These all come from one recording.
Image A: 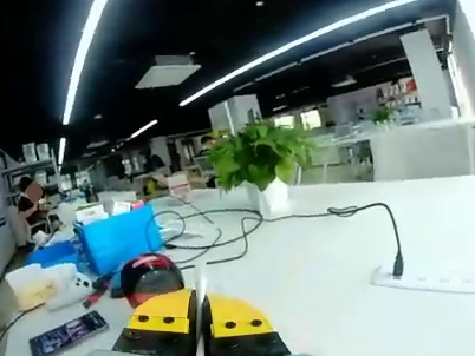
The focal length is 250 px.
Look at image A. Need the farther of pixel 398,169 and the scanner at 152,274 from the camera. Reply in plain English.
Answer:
Pixel 398,169 is deeper.
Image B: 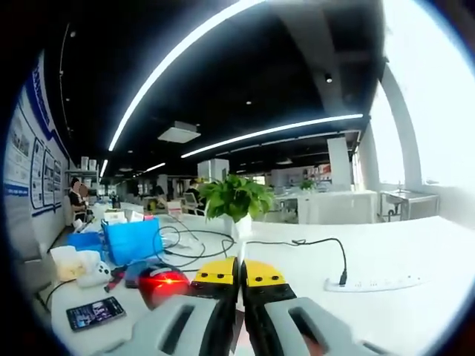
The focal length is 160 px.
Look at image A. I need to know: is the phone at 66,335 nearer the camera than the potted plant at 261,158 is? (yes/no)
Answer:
Yes
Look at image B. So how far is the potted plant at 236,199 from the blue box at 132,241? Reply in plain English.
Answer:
18.4 inches or so.
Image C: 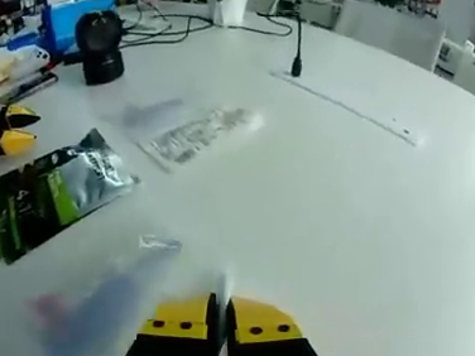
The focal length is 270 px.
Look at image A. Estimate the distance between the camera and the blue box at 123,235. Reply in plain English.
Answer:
Depth: 24.2 inches.
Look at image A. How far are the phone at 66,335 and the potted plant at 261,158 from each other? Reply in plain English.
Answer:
Estimated: 26.9 inches.
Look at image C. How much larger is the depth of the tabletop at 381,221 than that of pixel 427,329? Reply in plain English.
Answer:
3.3 inches behind.
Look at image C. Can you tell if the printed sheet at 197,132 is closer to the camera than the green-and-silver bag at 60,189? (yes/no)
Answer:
No
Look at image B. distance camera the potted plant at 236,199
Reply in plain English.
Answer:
I'd estimate 27.3 inches.
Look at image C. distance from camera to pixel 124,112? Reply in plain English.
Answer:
I'd say 13.7 inches.
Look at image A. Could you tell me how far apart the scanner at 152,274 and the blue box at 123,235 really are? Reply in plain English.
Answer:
Roughly 14.5 inches.
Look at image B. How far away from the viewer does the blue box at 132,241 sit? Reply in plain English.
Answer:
Around 16.1 inches.
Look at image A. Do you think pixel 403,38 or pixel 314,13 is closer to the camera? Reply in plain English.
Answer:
Pixel 314,13 is closest.
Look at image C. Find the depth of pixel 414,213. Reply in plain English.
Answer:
9.3 inches or so.
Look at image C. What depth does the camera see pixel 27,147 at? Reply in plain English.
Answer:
11.1 inches, roughly.
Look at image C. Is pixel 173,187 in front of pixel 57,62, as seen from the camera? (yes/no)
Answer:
Yes
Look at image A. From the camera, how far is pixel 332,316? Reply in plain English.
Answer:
Approximately 11.5 inches.
